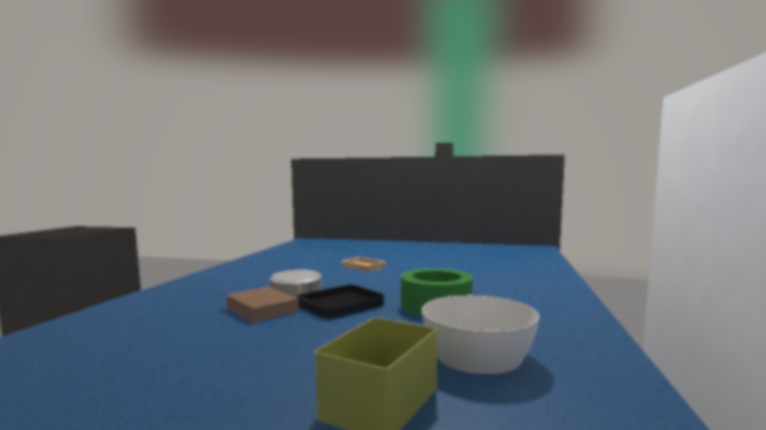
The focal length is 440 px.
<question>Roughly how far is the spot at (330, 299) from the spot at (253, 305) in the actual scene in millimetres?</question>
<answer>Approximately 132 millimetres</answer>
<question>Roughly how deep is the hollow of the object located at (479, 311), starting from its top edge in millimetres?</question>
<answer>Approximately 49 millimetres</answer>
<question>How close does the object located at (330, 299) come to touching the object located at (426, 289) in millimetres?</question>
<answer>Approximately 26 millimetres</answer>
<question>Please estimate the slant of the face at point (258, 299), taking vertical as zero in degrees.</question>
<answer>Approximately 89 deg</answer>
